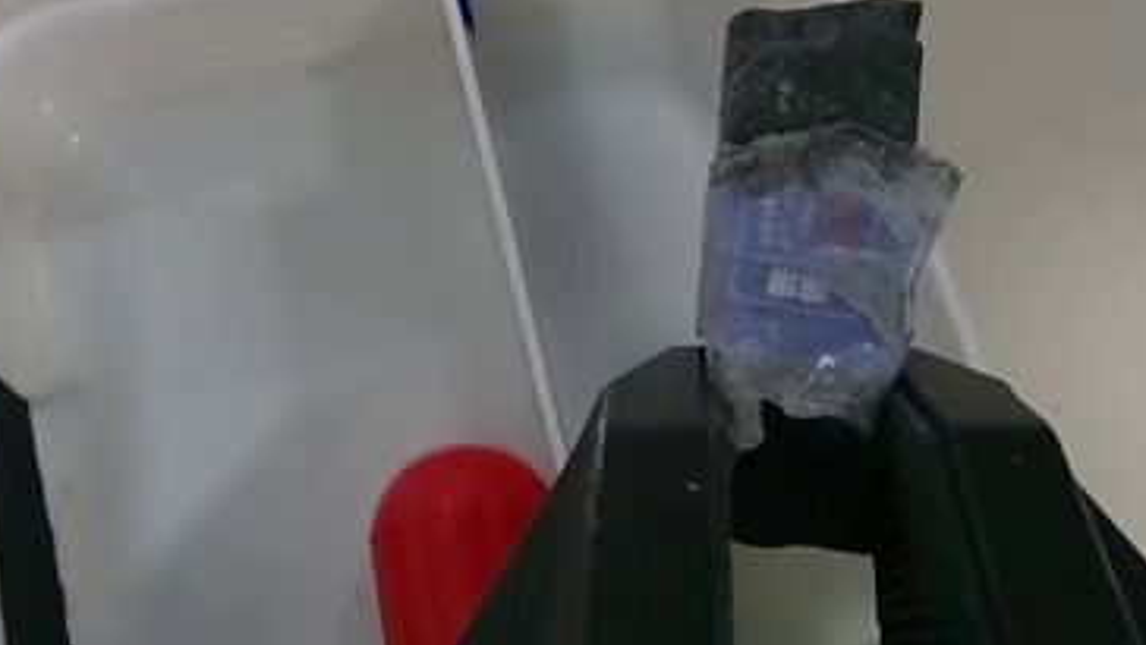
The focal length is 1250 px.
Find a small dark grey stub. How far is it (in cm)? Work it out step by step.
Position in the image: (813, 165)
Opposite edges: (705, 212), (940, 232)
Size in pixels = √((940 - 705)² + (232 - 212)²) = 236 px
True size ≈ 1.8 cm
Depth = focal length × true size / size in pixels = 1250 × 1.8 / 236 = 9.5 cm
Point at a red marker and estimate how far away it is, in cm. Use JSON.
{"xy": [445, 561], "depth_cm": 10.5}
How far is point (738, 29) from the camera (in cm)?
10.2
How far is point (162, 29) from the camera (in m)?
0.117
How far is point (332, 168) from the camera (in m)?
0.122
